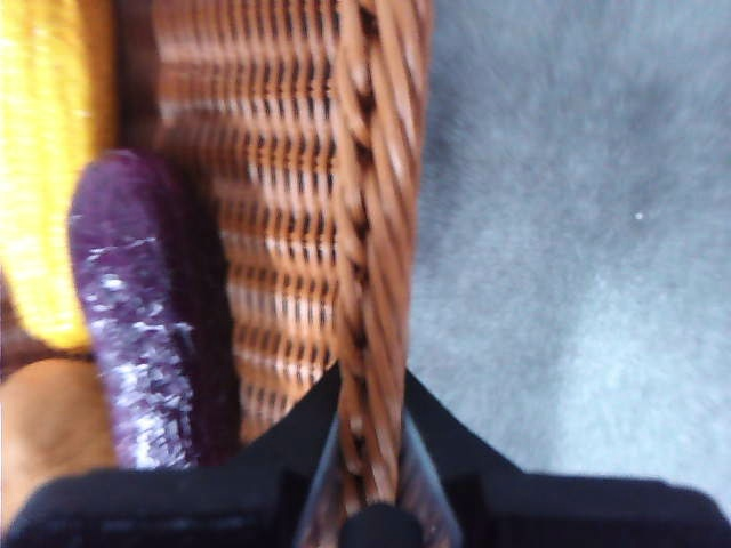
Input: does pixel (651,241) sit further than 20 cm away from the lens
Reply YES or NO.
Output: NO
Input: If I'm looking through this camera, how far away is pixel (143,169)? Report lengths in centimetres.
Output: 15.1
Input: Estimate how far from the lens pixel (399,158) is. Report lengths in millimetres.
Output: 90
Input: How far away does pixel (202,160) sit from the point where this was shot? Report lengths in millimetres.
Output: 167
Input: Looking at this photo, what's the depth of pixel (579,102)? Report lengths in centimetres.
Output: 14.2
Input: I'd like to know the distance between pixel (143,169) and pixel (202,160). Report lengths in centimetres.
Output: 2.1
